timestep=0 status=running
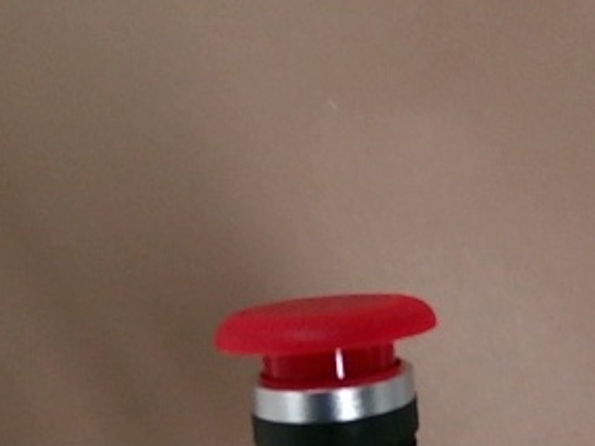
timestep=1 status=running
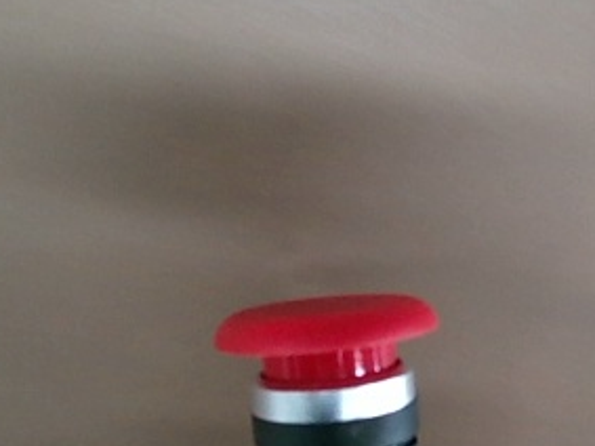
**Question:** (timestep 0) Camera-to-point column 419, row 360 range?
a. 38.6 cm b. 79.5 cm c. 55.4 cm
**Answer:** a

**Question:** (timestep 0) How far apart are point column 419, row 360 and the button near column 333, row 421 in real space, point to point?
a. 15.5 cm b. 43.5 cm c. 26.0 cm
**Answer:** c

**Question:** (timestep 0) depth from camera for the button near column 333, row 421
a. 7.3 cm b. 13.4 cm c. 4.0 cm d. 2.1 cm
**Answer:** b

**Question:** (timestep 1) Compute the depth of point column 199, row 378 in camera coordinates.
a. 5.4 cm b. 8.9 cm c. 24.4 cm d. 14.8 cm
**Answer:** c

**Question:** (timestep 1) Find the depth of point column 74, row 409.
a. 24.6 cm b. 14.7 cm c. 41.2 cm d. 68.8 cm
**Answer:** a

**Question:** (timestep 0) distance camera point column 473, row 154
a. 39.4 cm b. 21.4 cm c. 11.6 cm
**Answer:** a

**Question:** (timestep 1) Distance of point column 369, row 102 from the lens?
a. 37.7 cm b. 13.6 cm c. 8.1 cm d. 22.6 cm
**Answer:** d

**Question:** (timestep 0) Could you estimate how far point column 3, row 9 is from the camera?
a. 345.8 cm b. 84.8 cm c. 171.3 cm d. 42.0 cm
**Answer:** d

